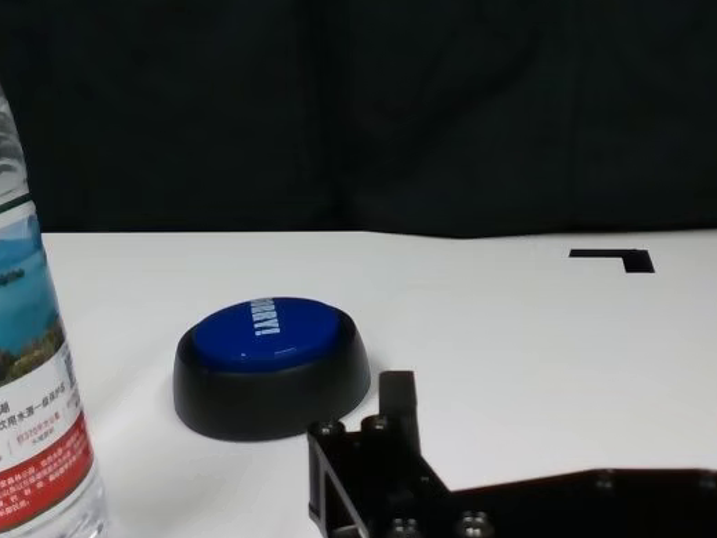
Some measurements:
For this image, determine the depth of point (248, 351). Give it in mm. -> Approximately 343mm.
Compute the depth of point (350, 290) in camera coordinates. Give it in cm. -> Approximately 50cm.
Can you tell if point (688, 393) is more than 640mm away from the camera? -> No.
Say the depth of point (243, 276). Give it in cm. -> Approximately 53cm.
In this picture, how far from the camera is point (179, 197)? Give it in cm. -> Approximately 63cm.
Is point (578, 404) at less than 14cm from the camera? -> No.
